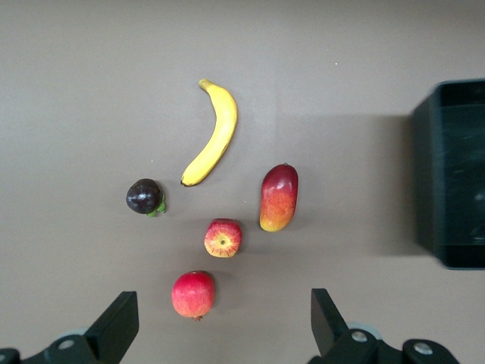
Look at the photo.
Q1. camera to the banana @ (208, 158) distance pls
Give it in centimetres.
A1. Somewhere near 50.9cm.

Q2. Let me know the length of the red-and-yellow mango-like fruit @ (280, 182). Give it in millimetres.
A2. Around 114mm long.

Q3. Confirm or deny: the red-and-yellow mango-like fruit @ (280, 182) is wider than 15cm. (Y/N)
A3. N.

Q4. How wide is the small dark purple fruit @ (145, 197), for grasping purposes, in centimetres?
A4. 6.5cm, roughly.

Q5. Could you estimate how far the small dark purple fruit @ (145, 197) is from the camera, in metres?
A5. About 0.498m.

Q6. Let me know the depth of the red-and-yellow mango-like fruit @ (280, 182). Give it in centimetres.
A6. I'd say 49.1cm.

